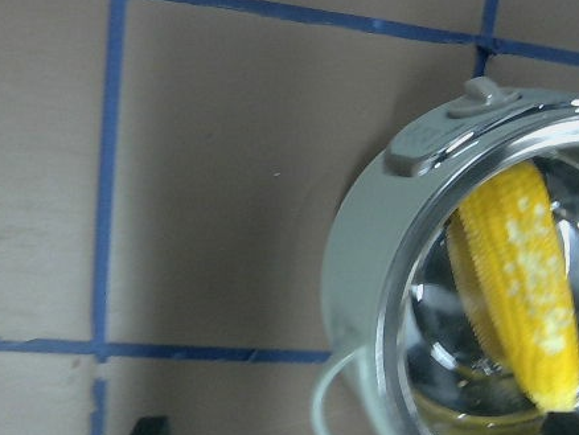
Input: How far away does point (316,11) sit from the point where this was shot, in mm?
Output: It's roughly 401mm from the lens.
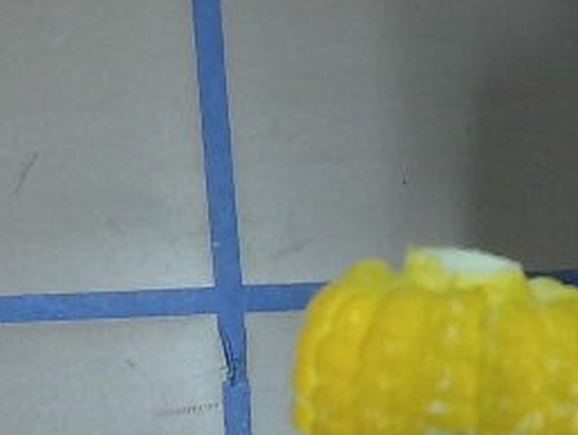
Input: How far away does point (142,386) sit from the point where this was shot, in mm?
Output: It's roughly 391mm from the lens.
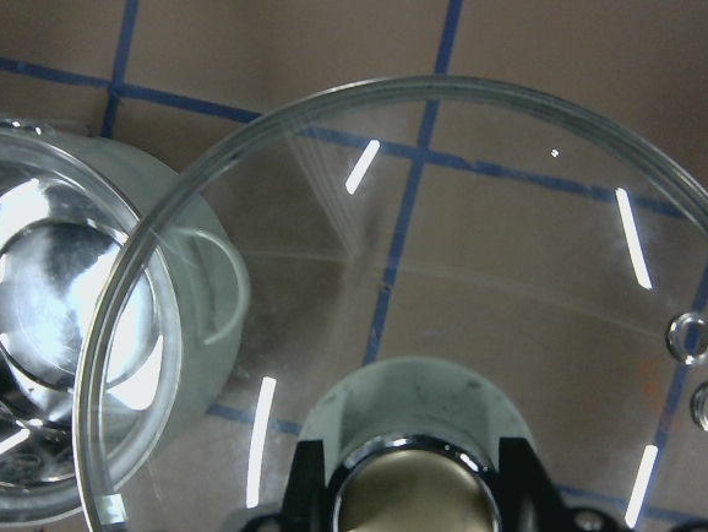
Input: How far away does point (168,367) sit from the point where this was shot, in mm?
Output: It's roughly 332mm from the lens.
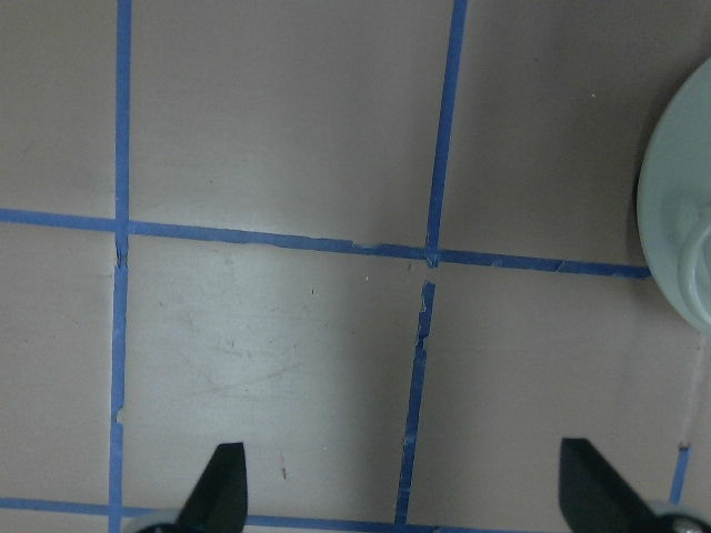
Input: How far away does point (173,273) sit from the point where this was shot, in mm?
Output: It's roughly 402mm from the lens.
